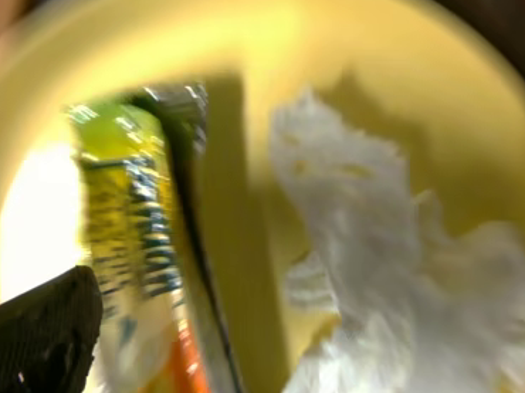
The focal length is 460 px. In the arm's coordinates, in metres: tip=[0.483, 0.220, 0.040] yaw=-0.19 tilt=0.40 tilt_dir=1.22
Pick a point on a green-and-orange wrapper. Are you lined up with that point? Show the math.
Green-and-orange wrapper: pixel (135, 241)
Spot straight below the gripper: (306, 258)
Error right in the image ≈ -0.046 m
Error up in the image ≈ 0.006 m
Image right, in the arm's axes = (cos(yaw), sin(yaw)) = (cos(-0.19), sin(-0.19)) = (0.982, -0.189)
Image up, in the arm's axes = (-sin(yaw), cos(yaw)) = (0.189, 0.982)
Move = error right · image right + error up · image up = -0.046 · (0.982, -0.189) + 0.006 · (0.189, 0.982) = (-0.044, 0.015) m
Target = tip + move = (0.483, 0.220) + (-0.044, 0.015) = (0.439, 0.235) m
Distance to move = √((-0.044)² + 0.015²) = 0.046 m
Lined up (within 0.02 m)? 0.046 ≥ 0.02, so no
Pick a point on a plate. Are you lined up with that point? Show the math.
Plate: pixel (290, 44)
Spot straight below the gripper: (306, 258)
Error right in the image ≈ -0.004 m
Error up in the image ≈ 0.060 m
Image right, in the arm's axes = (cos(yaw), sin(yaw)) = (cos(-0.19), sin(-0.19)) = (0.982, -0.189)
Image up, in the arm's axes = (-sin(yaw), cos(yaw)) = (0.189, 0.982)
Move = error right · image right + error up · image up = -0.004 · (0.982, -0.189) + 0.060 · (0.189, 0.982) = (0.007, 0.060) m
Target = tip + move = (0.483, 0.220) + (0.007, 0.060) = (0.490, 0.280) m
Distance to move = √(0.007² + 0.060²) = 0.060 m
Lined up (within 0.02 m)? 0.060 ≥ 0.02, so no
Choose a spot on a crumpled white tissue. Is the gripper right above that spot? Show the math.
Crumpled white tissue: pixel (405, 271)
Spot straight below the gripper: (306, 258)
Error right in the image ≈ 0.027 m
Error up in the image ≈ -0.003 m
Image right, in the arm's axes = (cos(yaw), sin(yaw)) = (cos(-0.19), sin(-0.19)) = (0.982, -0.189)
Image up, in the arm's axes = (-sin(yaw), cos(yaw)) = (0.189, 0.982)
Move = error right · image right + error up · image up = 0.027 · (0.982, -0.189) + (-0.003) · (0.189, 0.982) = (0.026, -0.008) m
Target = tip + move = (0.483, 0.220) + (0.026, -0.008) = (0.509, 0.212) m
Distance to move = √(0.026² + (-0.008)²) = 0.027 m
Lined up (within 0.02 m)? 0.027 ≥ 0.02, so no
